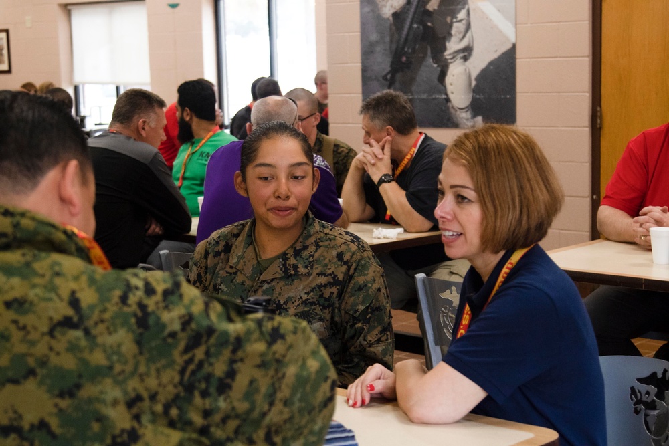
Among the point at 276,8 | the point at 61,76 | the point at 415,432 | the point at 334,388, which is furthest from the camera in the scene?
the point at 61,76

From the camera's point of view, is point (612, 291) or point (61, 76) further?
point (61, 76)

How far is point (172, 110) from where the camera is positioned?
21.1ft

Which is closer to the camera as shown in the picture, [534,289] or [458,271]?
[534,289]

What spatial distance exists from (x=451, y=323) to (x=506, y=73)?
3.34 meters

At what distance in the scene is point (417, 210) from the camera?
153 inches

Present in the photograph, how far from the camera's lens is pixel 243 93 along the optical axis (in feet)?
30.6

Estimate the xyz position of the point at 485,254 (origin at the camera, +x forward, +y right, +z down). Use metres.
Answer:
(1.72, 0.32, 0.07)

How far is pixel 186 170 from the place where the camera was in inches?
191

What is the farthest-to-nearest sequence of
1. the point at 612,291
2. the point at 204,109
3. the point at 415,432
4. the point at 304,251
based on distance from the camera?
the point at 204,109 → the point at 612,291 → the point at 304,251 → the point at 415,432

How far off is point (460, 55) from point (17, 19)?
752cm

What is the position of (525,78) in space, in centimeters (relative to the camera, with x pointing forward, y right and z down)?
(525, 125, -95)

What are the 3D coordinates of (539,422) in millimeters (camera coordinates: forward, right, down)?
(1569, 401, 390)

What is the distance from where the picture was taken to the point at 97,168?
151 inches

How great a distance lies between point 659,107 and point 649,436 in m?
3.23

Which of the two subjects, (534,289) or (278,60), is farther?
(278,60)

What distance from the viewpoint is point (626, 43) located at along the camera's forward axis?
4848mm

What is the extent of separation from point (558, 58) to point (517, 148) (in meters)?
3.70

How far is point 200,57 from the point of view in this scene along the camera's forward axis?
903cm

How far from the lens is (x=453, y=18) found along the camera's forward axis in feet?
18.3

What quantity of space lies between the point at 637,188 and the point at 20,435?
2.87 m

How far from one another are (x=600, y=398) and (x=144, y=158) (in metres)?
2.81

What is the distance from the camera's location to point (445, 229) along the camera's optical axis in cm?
176
